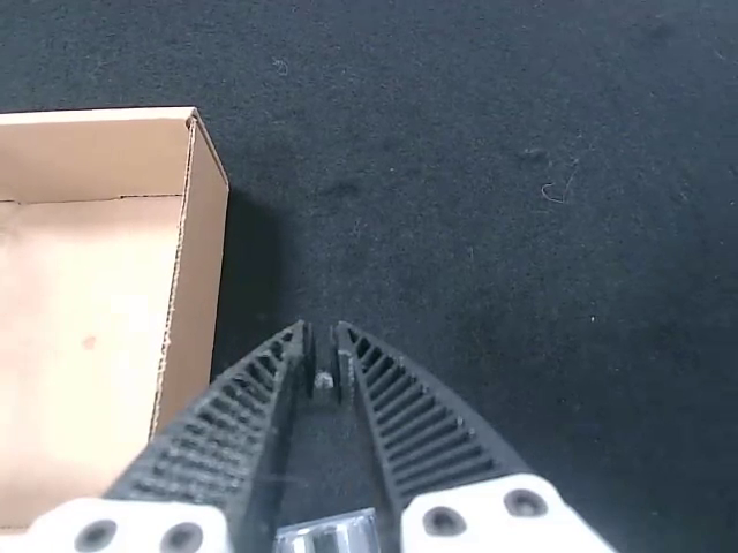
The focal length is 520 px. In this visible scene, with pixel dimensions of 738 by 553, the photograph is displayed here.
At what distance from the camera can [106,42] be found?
291 millimetres

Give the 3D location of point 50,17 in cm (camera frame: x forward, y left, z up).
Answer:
(30.3, 18.1, 14.7)

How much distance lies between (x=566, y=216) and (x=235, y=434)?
0.598ft

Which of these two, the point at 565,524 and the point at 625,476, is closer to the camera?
the point at 565,524

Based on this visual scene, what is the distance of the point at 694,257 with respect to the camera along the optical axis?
21.7 centimetres

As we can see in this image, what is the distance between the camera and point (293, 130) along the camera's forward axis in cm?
25.7

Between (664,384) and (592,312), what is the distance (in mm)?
36

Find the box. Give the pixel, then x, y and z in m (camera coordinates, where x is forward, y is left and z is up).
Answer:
(93, 300), at (0.223, 0.114, -0.012)

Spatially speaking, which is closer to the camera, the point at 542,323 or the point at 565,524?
the point at 565,524

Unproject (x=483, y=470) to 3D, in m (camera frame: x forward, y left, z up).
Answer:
(0.087, -0.020, -0.033)

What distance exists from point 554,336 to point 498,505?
14.0 cm

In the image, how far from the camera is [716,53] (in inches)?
10.37

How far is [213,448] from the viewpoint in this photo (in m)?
0.092

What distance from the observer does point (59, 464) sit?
0.196 metres

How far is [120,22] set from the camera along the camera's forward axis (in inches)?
11.71

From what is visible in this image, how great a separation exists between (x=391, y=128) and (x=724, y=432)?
185 millimetres

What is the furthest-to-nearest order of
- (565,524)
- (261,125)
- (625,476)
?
1. (261,125)
2. (625,476)
3. (565,524)

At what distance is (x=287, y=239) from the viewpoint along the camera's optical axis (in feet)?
0.760
